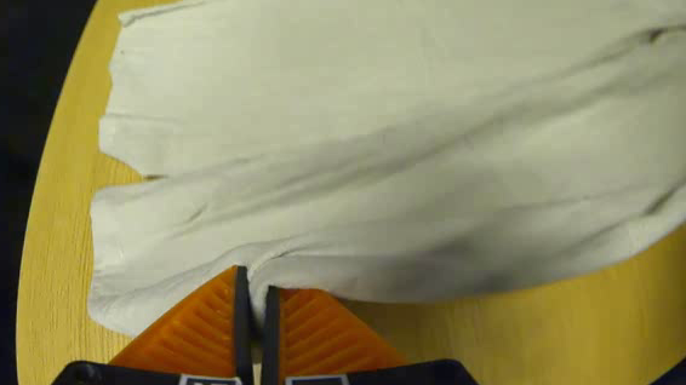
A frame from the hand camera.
Out of the spot at (316, 86) and the spot at (447, 179), the one further from the camera is the spot at (316, 86).
Between the spot at (316, 86) and the spot at (411, 377), the distance is 20.1cm.
The camera is separated from the spot at (360, 128) by 21.2cm.
